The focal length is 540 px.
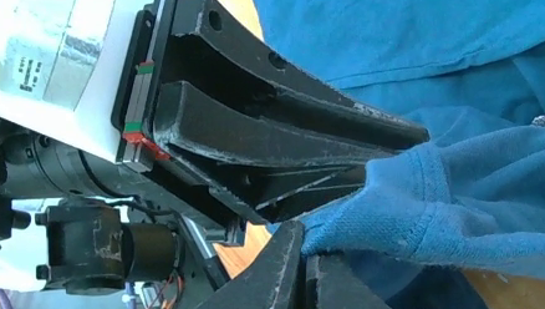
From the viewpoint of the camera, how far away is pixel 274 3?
49.8 cm

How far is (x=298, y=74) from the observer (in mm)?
224

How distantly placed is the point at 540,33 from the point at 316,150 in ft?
0.63

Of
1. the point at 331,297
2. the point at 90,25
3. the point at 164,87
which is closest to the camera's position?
the point at 331,297

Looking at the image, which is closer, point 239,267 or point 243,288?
point 243,288

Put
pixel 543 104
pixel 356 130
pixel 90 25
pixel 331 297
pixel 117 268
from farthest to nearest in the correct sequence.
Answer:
pixel 117 268, pixel 543 104, pixel 356 130, pixel 90 25, pixel 331 297

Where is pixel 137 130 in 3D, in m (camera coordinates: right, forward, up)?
(-0.045, 0.185, 0.008)

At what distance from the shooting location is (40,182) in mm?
248

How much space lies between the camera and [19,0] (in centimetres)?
14.5

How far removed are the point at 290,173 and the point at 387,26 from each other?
222mm

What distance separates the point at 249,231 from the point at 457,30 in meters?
0.27

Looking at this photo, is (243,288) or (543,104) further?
(543,104)

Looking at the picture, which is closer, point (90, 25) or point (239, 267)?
point (90, 25)

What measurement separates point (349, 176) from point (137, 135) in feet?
0.32

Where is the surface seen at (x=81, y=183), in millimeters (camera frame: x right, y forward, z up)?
(-82, 241, -13)

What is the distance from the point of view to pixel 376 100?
0.41 meters

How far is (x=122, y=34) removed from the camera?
194mm

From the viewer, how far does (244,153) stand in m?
0.20

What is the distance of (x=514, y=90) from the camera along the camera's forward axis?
34.4cm

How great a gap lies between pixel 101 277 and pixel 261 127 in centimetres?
35.3

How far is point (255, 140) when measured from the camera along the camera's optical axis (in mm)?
205

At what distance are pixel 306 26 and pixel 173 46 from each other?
0.959ft

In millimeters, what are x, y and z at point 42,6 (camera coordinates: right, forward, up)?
(-60, 147, 39)
